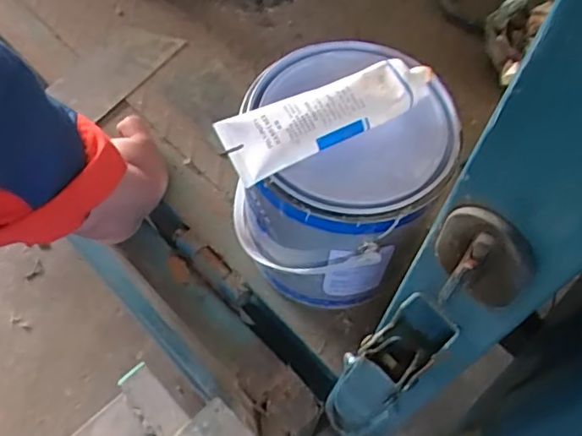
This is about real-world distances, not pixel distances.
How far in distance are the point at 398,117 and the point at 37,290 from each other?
1152 mm

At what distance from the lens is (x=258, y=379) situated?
48.7cm

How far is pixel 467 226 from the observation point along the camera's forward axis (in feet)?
0.660

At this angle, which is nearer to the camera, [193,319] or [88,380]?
[193,319]

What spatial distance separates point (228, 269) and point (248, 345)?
0.232 ft

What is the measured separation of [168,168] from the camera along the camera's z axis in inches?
22.63

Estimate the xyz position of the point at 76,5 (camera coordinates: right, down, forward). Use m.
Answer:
(-0.262, -0.260, 0.702)

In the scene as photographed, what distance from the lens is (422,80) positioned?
1.303 feet

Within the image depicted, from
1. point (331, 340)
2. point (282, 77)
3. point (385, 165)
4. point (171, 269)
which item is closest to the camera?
point (385, 165)

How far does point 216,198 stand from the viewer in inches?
21.87

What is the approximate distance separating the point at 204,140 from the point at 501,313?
41.1cm

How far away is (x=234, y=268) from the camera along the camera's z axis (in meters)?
0.524

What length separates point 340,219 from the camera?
0.372 m

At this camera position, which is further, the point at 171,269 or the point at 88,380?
the point at 88,380

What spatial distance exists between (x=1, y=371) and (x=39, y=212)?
0.981m

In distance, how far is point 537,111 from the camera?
0.554 feet

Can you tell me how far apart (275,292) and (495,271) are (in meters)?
0.309

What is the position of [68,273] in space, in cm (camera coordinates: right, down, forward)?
(-51.2, 12.8, 132.3)

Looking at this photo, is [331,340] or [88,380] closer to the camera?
[331,340]

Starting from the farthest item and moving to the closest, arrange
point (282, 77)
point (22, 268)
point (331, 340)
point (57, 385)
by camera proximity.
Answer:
point (22, 268) → point (57, 385) → point (331, 340) → point (282, 77)

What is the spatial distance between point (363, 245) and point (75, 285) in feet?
3.506

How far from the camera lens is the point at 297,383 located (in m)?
0.488

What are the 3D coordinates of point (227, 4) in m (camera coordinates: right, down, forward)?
(-0.076, -0.256, 0.688)
